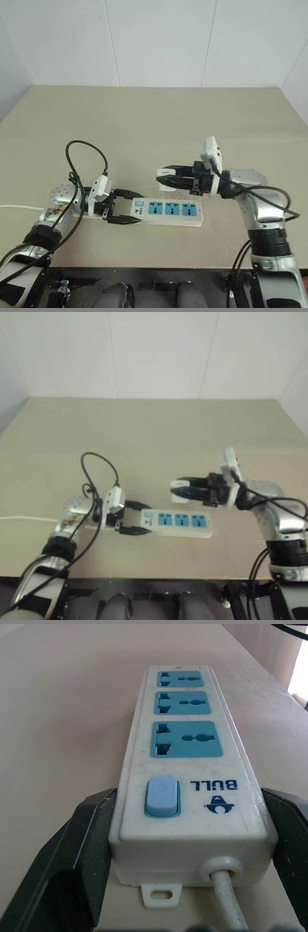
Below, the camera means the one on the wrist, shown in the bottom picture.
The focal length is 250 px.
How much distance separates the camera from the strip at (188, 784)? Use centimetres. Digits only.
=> 10
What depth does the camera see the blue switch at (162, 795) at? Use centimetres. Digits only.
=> 9
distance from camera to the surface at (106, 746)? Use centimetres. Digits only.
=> 18
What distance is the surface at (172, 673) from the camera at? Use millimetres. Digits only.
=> 195
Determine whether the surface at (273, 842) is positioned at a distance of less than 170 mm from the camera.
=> yes
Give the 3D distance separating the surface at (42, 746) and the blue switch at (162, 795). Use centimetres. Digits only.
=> 12
